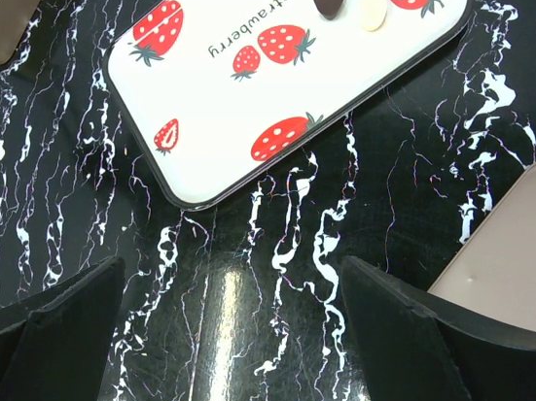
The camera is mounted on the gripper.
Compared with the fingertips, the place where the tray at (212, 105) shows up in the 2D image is higher.
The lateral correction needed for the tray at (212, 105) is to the left.
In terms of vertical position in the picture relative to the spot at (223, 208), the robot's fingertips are further down.
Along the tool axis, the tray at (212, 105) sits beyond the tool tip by 29cm.
